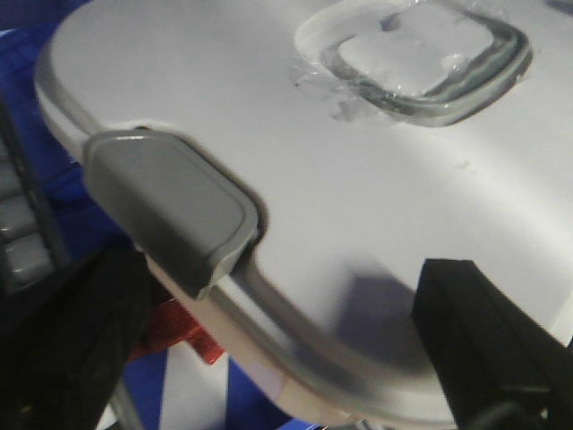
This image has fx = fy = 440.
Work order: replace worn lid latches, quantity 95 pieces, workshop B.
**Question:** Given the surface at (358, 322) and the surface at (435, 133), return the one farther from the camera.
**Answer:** the surface at (435, 133)

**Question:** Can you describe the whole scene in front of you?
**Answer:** I see a close-up of a smooth, pale plastic-looking object with rounded corners and a grey tab on its edge, and a rounded square feature with clear film or tape around it further back. Below it there are patches of blue, red and white. Two dark, blurry shapes, probably my gripper's fingers, reach in from the bottom corners.

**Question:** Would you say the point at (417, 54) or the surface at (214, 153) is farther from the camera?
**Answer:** the point at (417, 54)

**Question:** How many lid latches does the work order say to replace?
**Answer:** The work order says to replace 95 pieces.

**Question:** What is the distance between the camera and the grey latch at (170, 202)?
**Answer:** 12.8 cm

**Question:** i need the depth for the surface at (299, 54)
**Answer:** 17.7 cm

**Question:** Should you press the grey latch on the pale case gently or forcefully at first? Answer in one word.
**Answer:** Gently

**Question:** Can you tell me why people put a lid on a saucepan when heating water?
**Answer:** A lid keeps heat and steam in, so the water boils faster.

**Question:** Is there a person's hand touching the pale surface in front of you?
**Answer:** No, none is visible.

